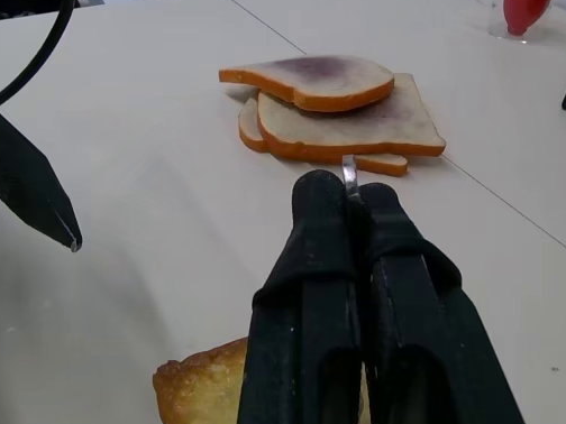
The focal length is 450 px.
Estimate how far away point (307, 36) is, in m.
0.54
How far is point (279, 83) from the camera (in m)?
0.35
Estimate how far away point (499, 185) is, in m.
0.33
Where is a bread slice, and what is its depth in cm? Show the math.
Position in the image: (318, 82)
Edge pixels: (248, 84), (392, 84)
Size in pixels = 392 - 248 = 144 px
Physical size ~ 12.0 cm
Distance = focal length * physical size / size in pixels = 450 * 12.0 / 144 = 37.5 cm
